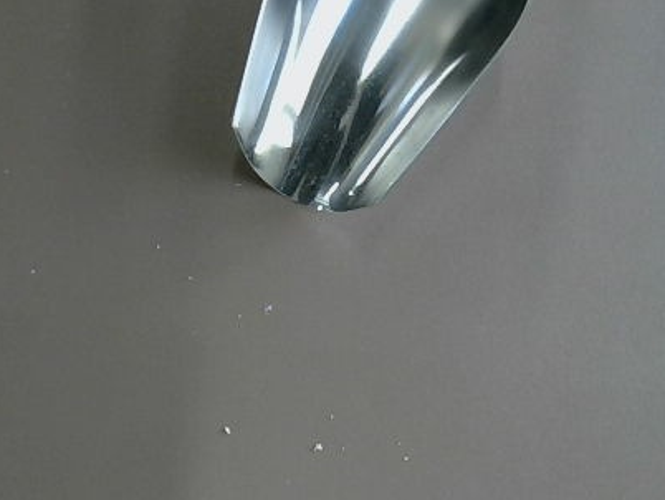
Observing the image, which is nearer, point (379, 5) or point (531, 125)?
point (379, 5)

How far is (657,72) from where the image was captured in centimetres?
34.1

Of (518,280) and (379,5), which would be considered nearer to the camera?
(379,5)

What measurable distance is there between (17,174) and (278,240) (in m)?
0.114

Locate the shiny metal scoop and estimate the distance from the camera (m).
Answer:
[381,40], 0.308 m

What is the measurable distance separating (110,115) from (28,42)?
0.151 ft

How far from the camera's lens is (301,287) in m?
0.327

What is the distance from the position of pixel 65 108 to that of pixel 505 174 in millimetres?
190

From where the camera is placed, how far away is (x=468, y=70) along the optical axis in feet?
0.992

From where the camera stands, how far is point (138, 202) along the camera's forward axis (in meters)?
0.325

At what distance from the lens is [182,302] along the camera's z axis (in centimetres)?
32.4

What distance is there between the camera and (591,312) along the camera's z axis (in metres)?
0.333

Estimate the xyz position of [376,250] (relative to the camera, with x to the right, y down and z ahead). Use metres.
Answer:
(0.019, 0.000, 0.330)

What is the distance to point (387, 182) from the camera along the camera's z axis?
309 millimetres

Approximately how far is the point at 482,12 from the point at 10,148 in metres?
0.201

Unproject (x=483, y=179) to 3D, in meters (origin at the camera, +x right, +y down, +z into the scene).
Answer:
(0.065, -0.030, 0.334)

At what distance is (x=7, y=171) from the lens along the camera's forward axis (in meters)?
0.323
